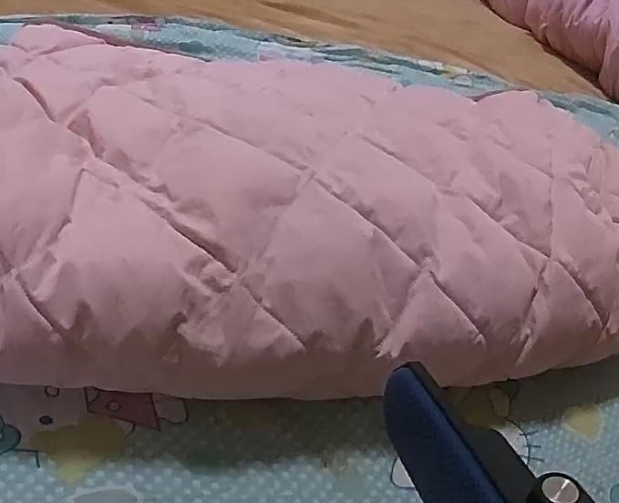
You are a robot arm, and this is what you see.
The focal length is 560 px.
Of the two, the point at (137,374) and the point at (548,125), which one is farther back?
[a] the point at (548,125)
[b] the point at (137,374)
a

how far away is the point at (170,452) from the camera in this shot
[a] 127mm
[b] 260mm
b

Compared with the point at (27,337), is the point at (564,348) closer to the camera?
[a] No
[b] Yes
a

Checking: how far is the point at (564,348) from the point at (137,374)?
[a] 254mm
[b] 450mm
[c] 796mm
a

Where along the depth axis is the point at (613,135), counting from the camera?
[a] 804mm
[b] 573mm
a

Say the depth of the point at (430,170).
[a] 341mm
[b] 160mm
a

